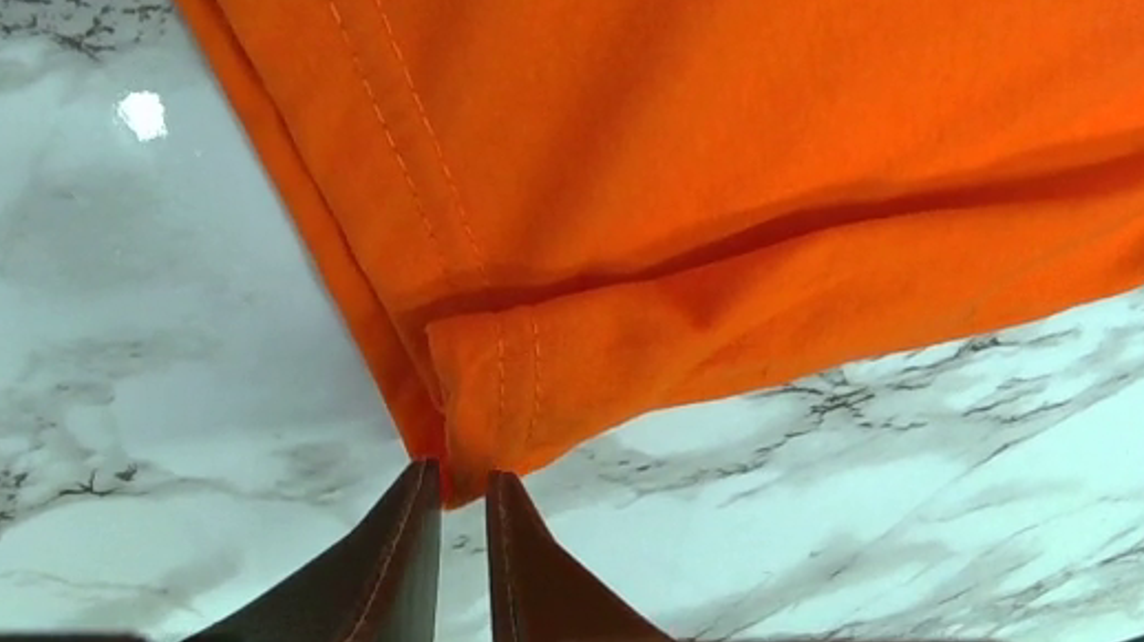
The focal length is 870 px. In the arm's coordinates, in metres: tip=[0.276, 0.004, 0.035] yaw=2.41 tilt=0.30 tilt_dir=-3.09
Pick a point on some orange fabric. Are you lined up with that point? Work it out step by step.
Orange fabric: pixel (632, 126)
Going straight down, the gripper lands at: (449, 440)
Offset right in the picture ≈ 0.033 m
Offset up in the picture ≈ 0.053 m
Picture right, in the arm's axes = (cos(yaw), sin(yaw)) = (cos(2.41), sin(2.41)) = (-0.744, 0.668)
Picture up, in the arm's axes = (-sin(yaw), cos(yaw)) = (-0.668, -0.744)
Move = offset right × picture right + offset up × picture up = 0.033 × (-0.744, 0.668) + 0.053 × (-0.668, -0.744) = (-0.060, -0.017) m
Goal = tip + move = (0.276, 0.004) + (-0.060, -0.017) = (0.216, -0.013) m
Distance to move = √((-0.060)² + (-0.017)²) = 0.062 m
Lined up (within 0.02 m)? 0.062 ≥ 0.02, so no
